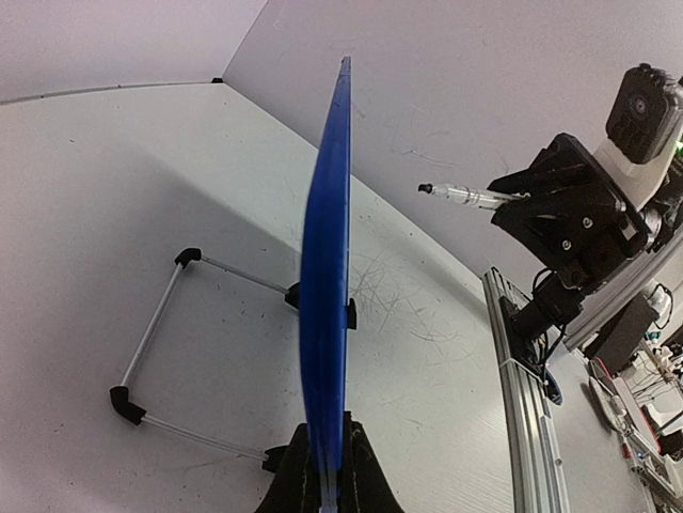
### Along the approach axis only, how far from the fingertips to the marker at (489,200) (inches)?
The marker at (489,200) lies ahead of the gripper tips, along the gripper axis, by 4.1in.

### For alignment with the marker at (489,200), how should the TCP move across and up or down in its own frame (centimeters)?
The sideways and vertical offset from the gripper's axis to the marker at (489,200) is 7.9cm to the right and 3.6cm up.

